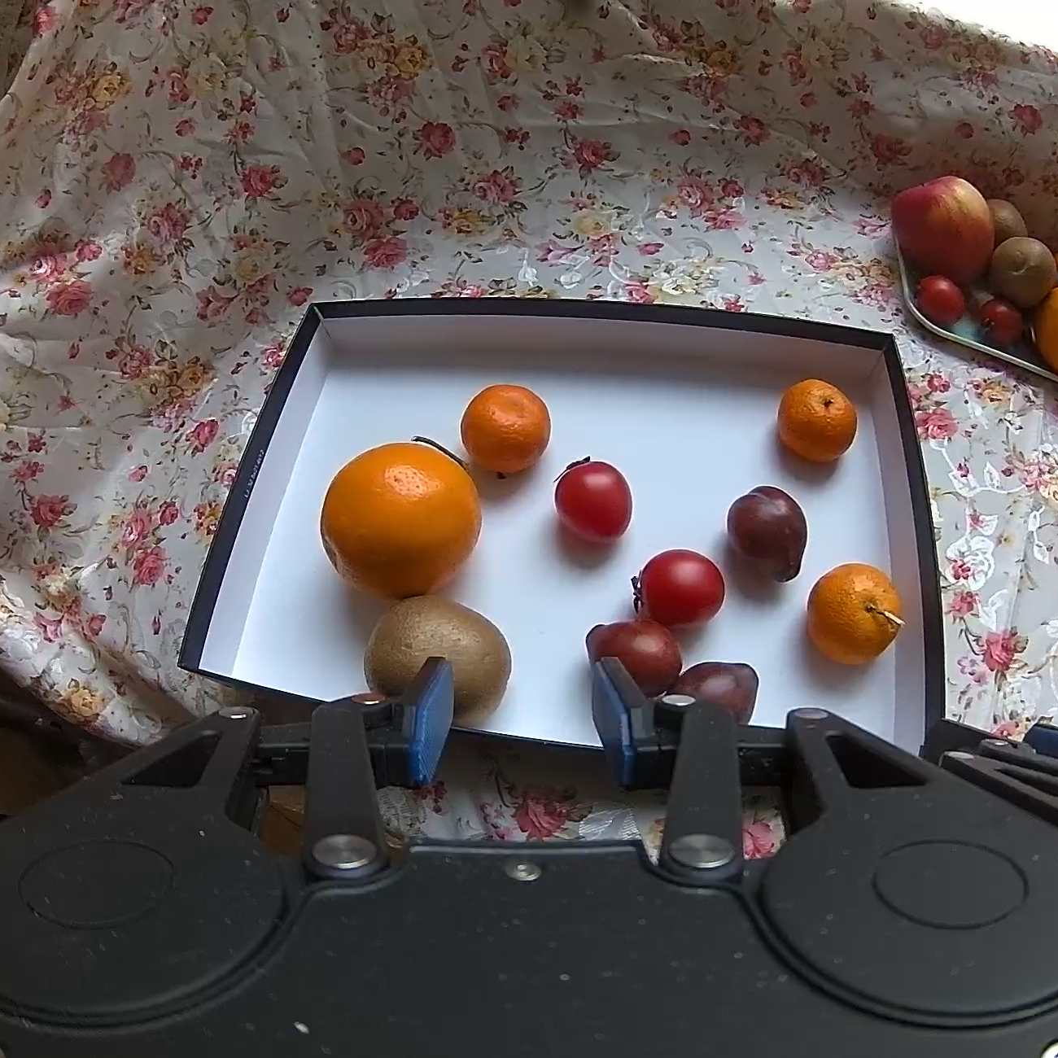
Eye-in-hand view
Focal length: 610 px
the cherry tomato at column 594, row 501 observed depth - 25.5 cm
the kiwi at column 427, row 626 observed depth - 22.4 cm
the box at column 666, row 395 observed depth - 30.2 cm
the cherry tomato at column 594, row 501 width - 3.3 cm
